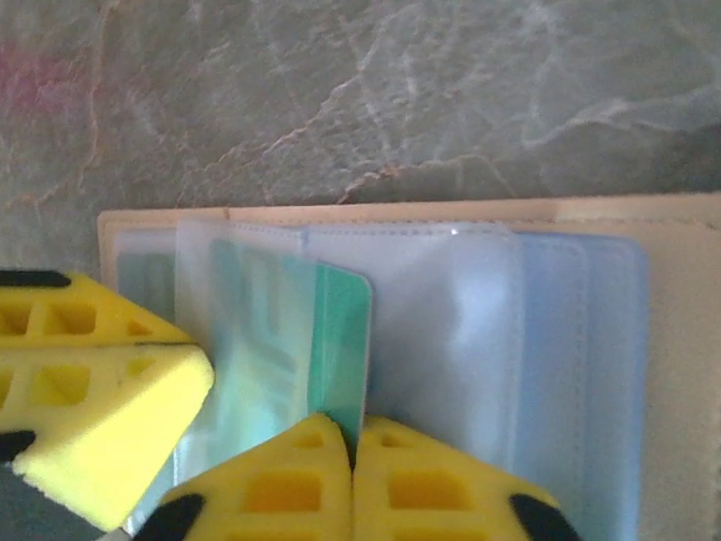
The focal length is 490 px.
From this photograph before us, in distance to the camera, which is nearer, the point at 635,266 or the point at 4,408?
the point at 635,266

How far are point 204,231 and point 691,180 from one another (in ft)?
0.326

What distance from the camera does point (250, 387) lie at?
4.41 inches

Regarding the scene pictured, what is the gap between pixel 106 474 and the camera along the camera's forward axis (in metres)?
0.096

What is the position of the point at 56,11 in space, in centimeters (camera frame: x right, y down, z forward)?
(-10.4, -8.8, 16.1)

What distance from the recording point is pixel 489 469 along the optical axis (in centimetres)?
7.1

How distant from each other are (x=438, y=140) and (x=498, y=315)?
32 millimetres

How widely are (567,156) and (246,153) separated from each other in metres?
0.072

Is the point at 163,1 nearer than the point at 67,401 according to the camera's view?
No

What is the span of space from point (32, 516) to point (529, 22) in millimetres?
121

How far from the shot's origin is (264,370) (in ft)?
0.353

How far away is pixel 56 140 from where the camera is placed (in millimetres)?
173

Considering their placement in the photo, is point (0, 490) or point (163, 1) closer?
point (0, 490)

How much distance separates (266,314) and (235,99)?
0.168ft

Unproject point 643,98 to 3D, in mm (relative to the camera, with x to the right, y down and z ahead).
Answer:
(38, -23, 65)

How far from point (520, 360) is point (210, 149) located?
0.293 ft

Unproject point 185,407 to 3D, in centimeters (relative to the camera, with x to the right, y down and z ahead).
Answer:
(-4.0, 3.1, 11.0)

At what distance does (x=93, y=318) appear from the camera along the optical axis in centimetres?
11.3

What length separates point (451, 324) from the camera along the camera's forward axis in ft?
0.265

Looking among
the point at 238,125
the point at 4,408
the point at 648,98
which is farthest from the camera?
the point at 238,125

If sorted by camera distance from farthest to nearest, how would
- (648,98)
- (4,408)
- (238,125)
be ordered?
1. (238,125)
2. (4,408)
3. (648,98)

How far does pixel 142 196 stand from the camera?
0.469 feet

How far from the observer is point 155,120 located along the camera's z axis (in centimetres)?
13.4
